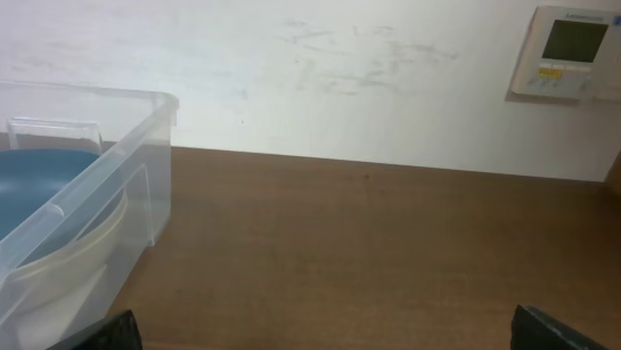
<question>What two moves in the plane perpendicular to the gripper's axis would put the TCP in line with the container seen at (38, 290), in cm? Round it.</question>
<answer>Left: 15 cm / down: 6 cm.</answer>
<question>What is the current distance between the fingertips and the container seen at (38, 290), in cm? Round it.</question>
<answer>About 18 cm.</answer>
